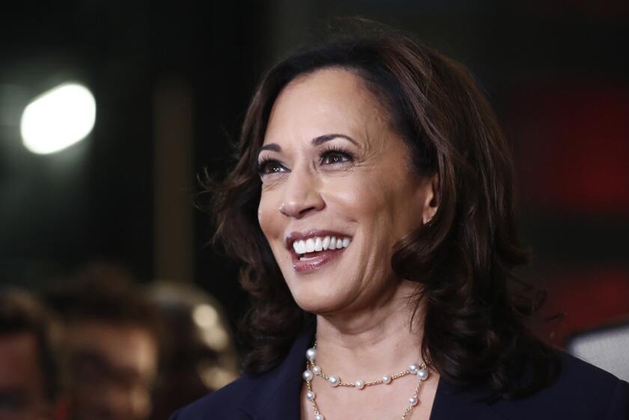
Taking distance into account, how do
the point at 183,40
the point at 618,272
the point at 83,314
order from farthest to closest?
1. the point at 183,40
2. the point at 618,272
3. the point at 83,314

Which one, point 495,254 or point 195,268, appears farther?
point 195,268

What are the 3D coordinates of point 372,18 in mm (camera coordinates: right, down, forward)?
(269, -888, 9828)

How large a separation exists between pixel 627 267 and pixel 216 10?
3620 millimetres

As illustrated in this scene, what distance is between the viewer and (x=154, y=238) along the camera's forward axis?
12.4 m

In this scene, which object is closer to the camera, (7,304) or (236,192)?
(236,192)

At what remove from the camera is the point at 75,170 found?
12.6 meters

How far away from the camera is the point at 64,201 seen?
12.6 m

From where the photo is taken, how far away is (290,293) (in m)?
4.82

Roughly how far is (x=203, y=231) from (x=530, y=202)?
3.33 metres

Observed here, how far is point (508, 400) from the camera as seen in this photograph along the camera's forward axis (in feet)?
13.6

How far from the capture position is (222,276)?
1219 centimetres

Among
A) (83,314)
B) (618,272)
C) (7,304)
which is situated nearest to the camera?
(7,304)

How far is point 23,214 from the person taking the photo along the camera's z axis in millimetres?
12594

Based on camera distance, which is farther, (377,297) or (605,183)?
(605,183)

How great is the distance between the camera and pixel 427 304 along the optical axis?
4.34 metres

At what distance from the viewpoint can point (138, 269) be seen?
40.5ft

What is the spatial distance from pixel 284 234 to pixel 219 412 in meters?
0.47

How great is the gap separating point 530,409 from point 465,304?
28 centimetres

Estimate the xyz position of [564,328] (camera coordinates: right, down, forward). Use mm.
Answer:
(1125, 531, 9539)

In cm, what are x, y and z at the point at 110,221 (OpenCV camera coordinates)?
(-120, 7, 1243)

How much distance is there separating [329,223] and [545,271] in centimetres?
545

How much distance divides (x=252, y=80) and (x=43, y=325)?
575 cm
